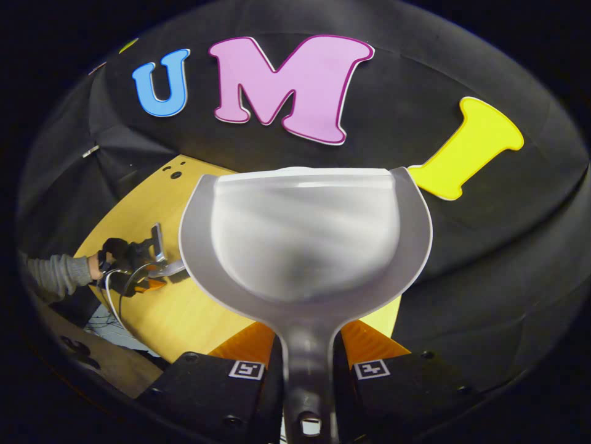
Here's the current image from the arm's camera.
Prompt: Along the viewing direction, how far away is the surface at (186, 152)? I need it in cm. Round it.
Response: 72 cm.

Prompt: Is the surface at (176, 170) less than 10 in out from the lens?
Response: No.

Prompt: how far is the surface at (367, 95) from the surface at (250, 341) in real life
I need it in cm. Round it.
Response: 42 cm.

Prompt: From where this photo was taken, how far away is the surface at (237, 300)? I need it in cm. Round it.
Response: 13 cm.

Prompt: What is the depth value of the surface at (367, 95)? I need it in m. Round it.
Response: 0.27 m.

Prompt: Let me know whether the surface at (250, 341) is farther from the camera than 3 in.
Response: Yes.

